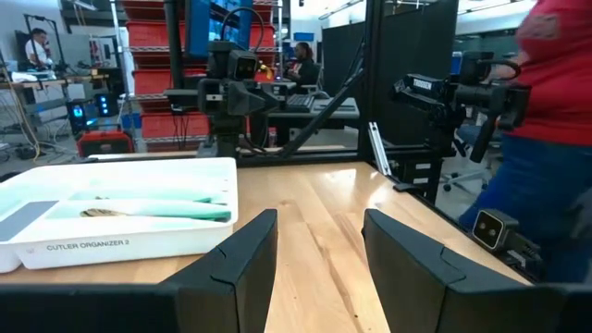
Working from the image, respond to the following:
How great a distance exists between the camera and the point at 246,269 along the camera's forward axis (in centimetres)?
6.4

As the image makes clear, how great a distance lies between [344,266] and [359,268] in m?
0.018

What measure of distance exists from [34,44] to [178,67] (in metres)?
3.624

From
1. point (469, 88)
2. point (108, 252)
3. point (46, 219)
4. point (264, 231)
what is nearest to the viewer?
point (264, 231)

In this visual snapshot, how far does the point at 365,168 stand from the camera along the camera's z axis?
0.713 meters

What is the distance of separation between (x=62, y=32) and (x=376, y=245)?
4.931 m

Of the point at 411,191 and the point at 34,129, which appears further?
the point at 34,129

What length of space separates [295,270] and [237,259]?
12.28 inches

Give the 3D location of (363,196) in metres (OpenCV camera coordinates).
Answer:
(0.122, 0.050, 0.565)

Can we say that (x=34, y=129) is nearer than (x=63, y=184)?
No

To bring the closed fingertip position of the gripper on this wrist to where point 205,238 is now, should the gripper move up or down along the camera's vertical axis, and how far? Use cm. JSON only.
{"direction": "down", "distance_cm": 7.2}

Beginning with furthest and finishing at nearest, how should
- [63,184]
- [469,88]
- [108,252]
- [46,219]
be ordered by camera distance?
1. [469,88]
2. [63,184]
3. [46,219]
4. [108,252]

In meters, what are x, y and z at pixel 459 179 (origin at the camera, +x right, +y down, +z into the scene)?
(1.454, 0.091, 2.692)

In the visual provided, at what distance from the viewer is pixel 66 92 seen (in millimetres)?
3547

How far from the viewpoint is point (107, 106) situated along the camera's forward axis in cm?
377.5

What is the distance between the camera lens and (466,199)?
2400 mm

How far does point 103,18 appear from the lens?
12.753ft

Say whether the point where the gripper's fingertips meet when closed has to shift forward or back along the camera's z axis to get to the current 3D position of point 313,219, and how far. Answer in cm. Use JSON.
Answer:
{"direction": "forward", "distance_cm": 36.7}

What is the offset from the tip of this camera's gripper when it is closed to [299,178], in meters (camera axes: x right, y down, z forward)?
(-0.008, 0.001, 0.535)

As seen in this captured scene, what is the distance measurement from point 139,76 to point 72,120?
1.774 metres

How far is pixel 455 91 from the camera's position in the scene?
0.805 m

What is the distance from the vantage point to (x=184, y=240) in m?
0.391

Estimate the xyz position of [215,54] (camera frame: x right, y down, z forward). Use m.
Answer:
(-0.164, -0.230, 0.593)

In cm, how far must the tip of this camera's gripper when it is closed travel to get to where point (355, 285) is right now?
26.0

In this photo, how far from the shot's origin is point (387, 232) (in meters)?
0.090

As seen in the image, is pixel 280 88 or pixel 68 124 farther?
pixel 68 124

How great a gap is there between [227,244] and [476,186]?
9.985 ft
